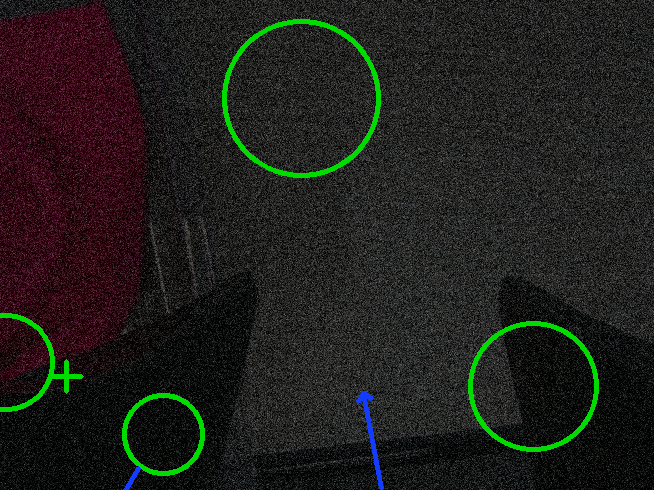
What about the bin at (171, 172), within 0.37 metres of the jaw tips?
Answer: yes
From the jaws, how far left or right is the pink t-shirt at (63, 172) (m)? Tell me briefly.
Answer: 0.188 metres to the left.
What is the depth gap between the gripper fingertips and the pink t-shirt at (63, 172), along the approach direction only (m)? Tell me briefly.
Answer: Roughly 0.121 metres ahead of the tips.
